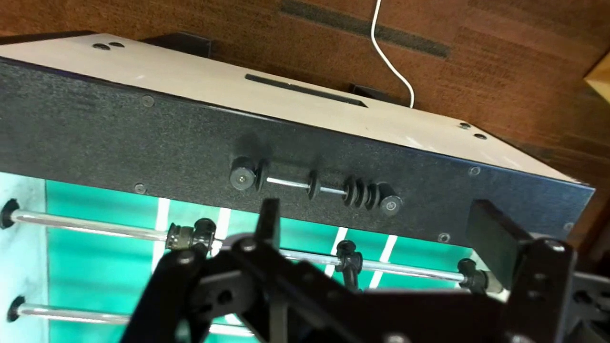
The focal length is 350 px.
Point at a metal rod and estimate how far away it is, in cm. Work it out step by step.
Location: (81, 225)
Edge pixels: (10, 214), (166, 238)
Apparent span = √((166 − 10)² + (238 − 214)²) = 158 px
Real span ≈ 19.4 cm
Depth = focal length × real span ÷ apparent span = 350 × 19.4 ÷ 158 = 43.0 cm
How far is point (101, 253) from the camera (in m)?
0.536
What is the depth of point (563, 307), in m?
0.082
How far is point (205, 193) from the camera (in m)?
0.389
